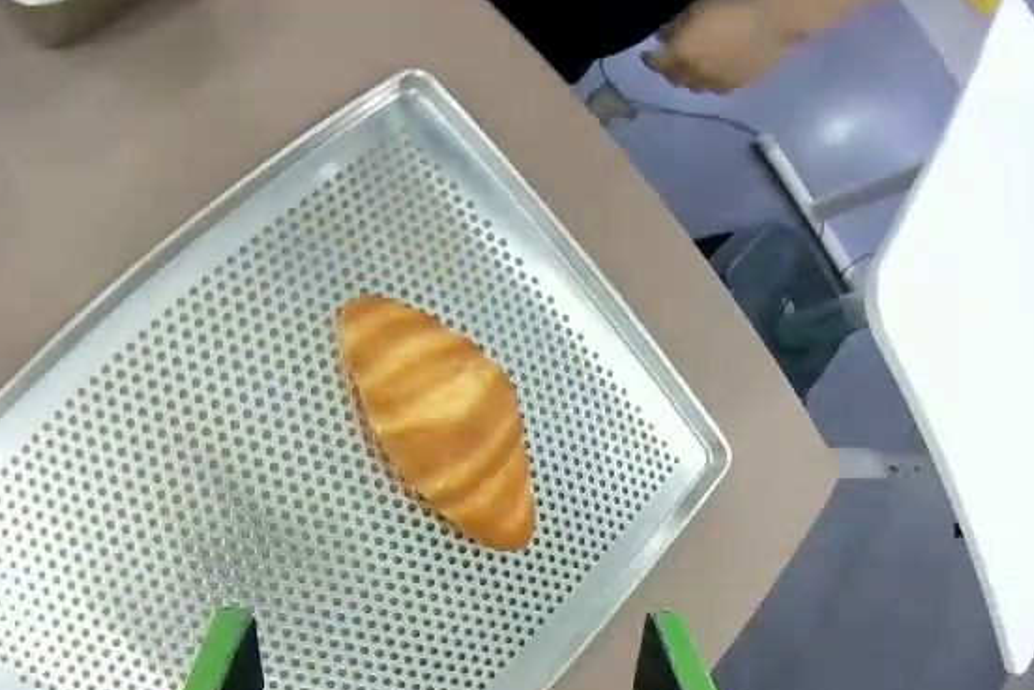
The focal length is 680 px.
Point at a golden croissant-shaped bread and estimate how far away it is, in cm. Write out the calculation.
Position in the image: (439, 404)
Edge pixels: (388, 299), (513, 549)
Size in the image = sqrt((513 - 388)**2 + (549 - 299)**2) = 280 px
Real size ~ 13.5 cm
Distance = focal length * real size / size in the image = 680 * 13.5 / 280 = 32.8 cm
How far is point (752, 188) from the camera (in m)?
1.607
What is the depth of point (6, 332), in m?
0.281
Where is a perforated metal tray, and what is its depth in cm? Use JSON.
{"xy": [177, 465], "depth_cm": 30.6}
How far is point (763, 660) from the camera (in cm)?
154.8
